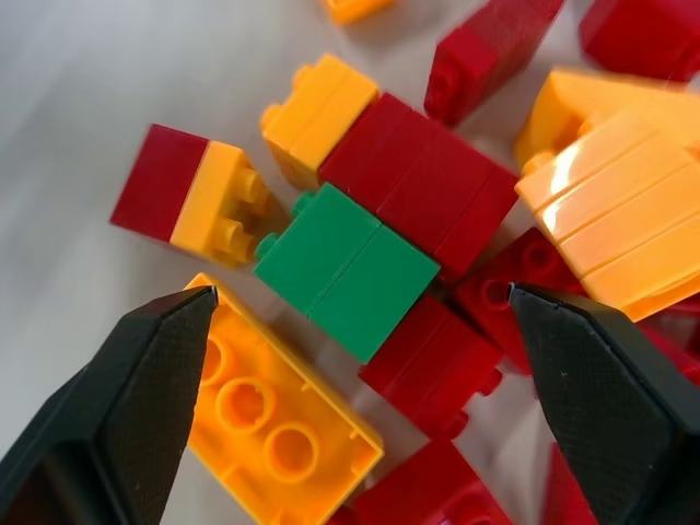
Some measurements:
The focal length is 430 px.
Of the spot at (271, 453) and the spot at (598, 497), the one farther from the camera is the spot at (271, 453).
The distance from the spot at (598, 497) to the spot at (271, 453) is 7.2 cm.
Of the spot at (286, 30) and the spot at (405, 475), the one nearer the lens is the spot at (405, 475).
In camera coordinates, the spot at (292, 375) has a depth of 11.5 cm.
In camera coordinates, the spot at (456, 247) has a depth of 10.6 cm.
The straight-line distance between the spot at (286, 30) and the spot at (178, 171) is 7.2 cm.
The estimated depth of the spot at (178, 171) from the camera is 11.6 cm.
